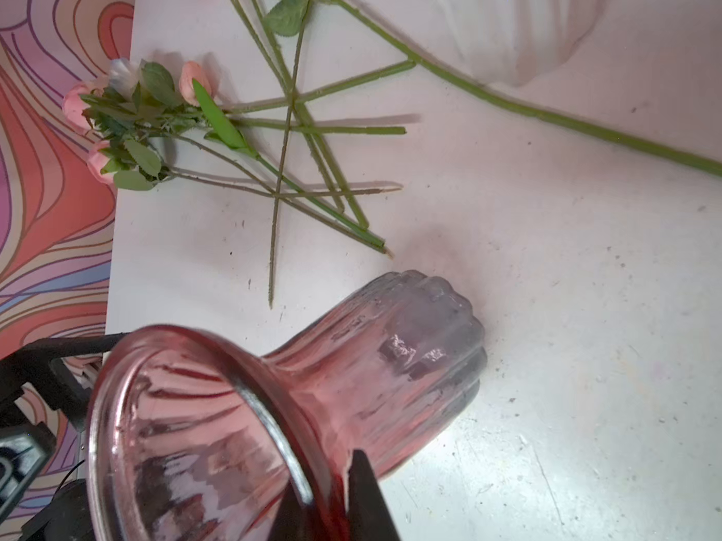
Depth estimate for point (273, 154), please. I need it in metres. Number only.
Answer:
0.358
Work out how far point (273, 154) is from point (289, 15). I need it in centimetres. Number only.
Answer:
12.0
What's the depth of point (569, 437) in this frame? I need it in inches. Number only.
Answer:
9.3
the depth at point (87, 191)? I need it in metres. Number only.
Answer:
0.540
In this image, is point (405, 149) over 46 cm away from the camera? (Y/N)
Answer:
N
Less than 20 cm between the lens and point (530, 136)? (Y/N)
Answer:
N
